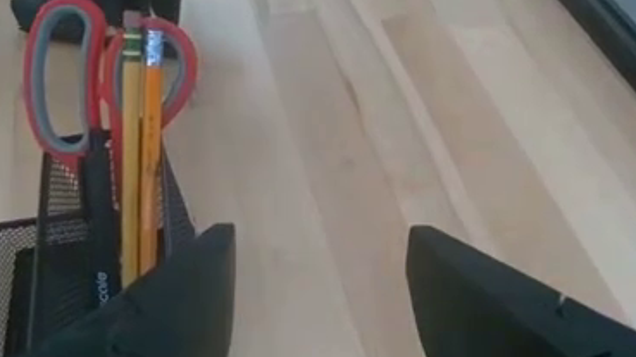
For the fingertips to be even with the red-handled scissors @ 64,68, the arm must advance 33cm.
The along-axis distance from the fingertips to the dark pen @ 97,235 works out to 13cm.
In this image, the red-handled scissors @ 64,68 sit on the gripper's left.
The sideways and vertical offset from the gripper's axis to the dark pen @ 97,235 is 9cm to the left and 6cm down.
